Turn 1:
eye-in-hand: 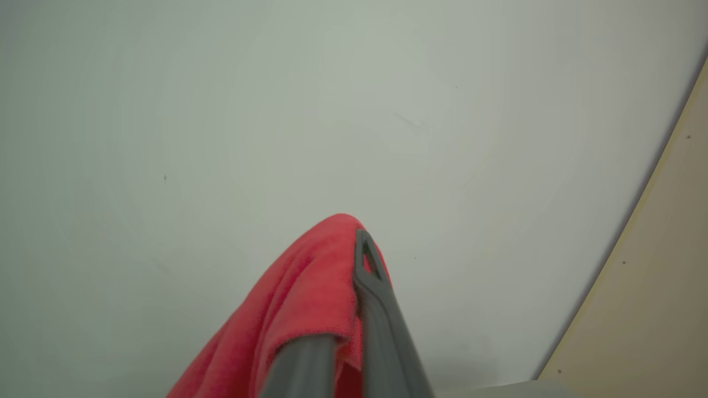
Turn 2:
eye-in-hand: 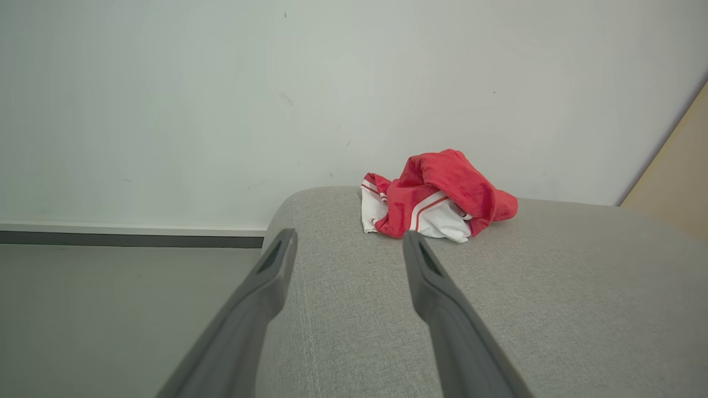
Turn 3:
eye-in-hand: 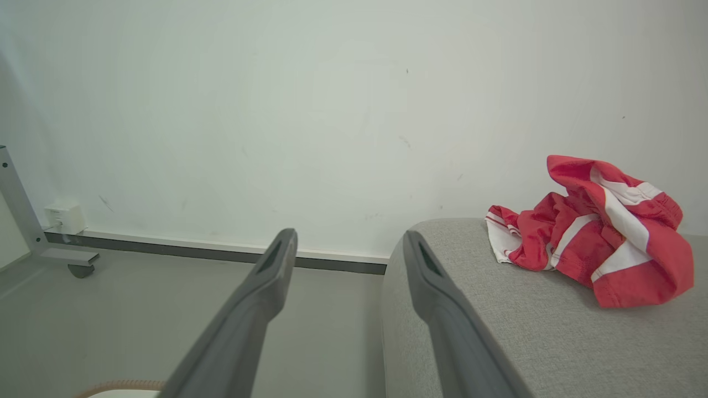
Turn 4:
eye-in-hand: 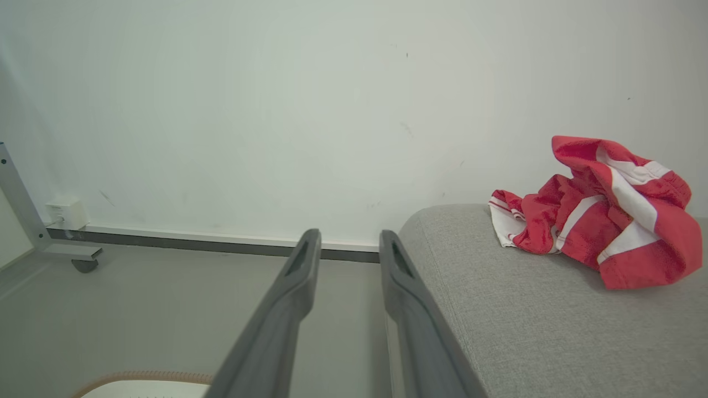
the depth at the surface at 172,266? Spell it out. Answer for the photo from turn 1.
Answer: Forty-seven centimetres.
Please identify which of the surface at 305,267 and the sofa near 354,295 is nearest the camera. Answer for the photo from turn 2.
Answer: The sofa near 354,295.
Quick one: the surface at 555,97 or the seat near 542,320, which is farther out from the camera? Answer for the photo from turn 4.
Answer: The surface at 555,97.
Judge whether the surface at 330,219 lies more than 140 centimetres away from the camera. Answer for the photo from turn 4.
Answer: No.
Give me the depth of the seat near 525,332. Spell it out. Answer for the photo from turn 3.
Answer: Twenty-eight centimetres.
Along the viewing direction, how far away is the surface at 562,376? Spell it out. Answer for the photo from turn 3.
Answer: Twenty-three centimetres.
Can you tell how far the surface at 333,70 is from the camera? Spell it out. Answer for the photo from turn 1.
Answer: Forty-one centimetres.
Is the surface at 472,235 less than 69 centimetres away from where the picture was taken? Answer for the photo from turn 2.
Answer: Yes.
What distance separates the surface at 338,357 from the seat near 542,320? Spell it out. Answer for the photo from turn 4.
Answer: Forty-five centimetres.
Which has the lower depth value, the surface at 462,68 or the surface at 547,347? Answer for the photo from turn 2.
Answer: The surface at 547,347.
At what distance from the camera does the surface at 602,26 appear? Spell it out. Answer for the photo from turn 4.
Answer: Fifty-five centimetres.
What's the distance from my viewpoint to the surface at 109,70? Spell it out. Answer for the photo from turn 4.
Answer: Sixty-four centimetres.
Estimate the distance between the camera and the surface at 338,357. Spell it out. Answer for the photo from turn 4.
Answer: Sixty centimetres.
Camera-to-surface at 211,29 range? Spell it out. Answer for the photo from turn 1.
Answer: Thirty-nine centimetres.
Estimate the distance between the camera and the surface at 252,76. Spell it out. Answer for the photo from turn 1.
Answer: Forty-two centimetres.
